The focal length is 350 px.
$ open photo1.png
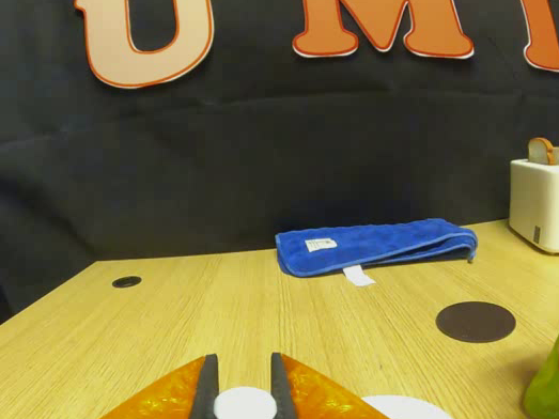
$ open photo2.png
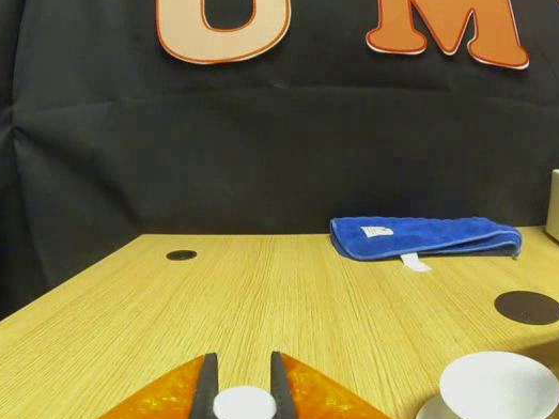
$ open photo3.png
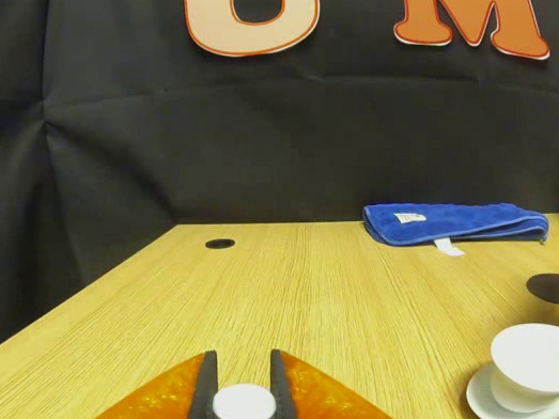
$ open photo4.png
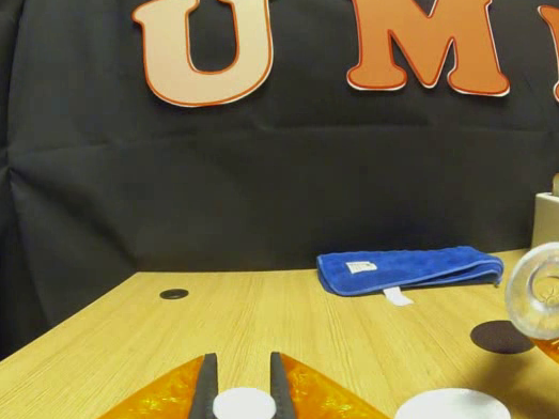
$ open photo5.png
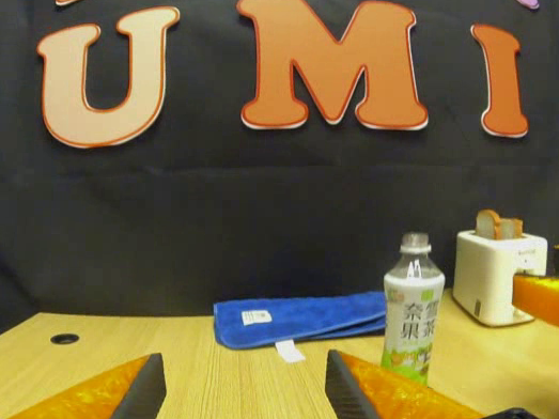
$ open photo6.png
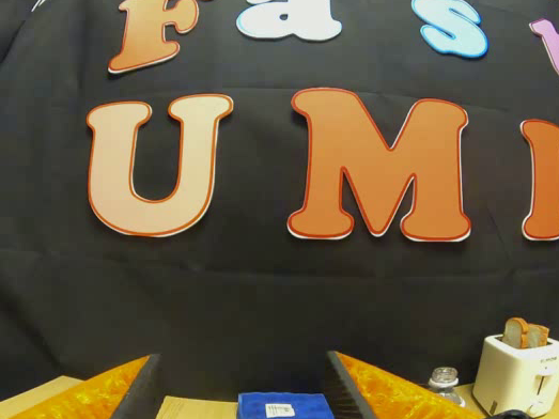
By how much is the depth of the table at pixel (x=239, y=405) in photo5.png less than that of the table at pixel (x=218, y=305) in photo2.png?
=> 6.8 cm.
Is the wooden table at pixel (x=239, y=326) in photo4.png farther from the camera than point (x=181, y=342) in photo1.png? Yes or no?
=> Yes.
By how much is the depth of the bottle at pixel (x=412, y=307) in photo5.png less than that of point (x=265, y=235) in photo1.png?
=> 39.2 cm.
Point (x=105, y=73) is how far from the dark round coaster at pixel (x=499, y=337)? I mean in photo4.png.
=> 88.1 cm.
